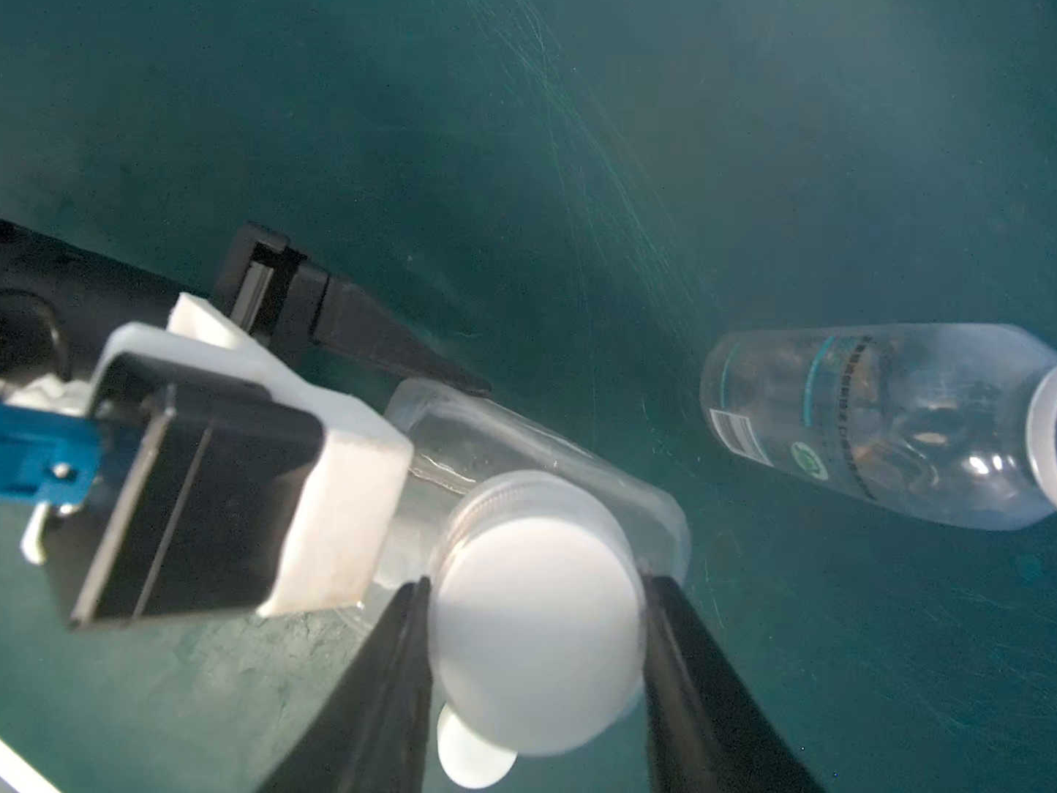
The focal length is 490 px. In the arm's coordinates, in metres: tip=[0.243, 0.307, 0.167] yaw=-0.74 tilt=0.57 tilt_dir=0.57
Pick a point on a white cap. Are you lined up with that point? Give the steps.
White cap: at (532, 652)
Going straight down, the gripper lands at: (521, 613)
Error right in the image ~ 0.001 m
Error up in the image ~ -0.002 m
Image right, in the arm's axes = (cos(yaw), sin(yaw)) = (cos(-0.74), sin(-0.74)) = (0.738, -0.674)
Image up, in the arm's axes = (-sin(yaw), cos(yaw)) = (0.674, 0.738)
Move = error right * image right + error up * image up = 0.001 * (0.738, -0.674) + (-0.002) * (0.674, 0.738) = (-0.001, -0.002) m
Goal = tip + move = (0.243, 0.307) + (-0.001, -0.002) = (0.242, 0.305) m
Distance to move = sqrt((-0.001)**2 + (-0.002)**2) = 0.002 m
Lined up (within 0.02 m)? 0.002 < 0.02, so yes
